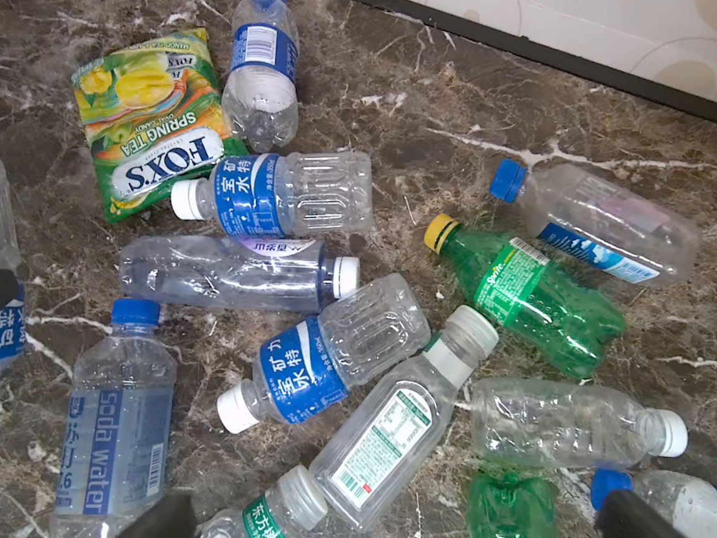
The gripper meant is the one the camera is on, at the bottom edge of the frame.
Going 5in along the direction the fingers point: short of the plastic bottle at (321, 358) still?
Yes
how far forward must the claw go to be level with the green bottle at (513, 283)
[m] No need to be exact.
0.21m
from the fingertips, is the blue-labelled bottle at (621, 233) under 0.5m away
Yes
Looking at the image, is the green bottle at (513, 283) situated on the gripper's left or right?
Right
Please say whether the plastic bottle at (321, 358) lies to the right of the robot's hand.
No
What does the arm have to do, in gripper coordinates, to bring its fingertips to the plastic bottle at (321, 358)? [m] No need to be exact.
Left by 0.05m, down by 0.09m, forward by 0.18m
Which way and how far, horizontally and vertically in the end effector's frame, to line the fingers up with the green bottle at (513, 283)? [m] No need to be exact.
Right by 0.09m, down by 0.06m
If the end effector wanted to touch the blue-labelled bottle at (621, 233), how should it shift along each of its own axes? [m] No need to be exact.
Right by 0.18m, down by 0.03m, forward by 0.24m
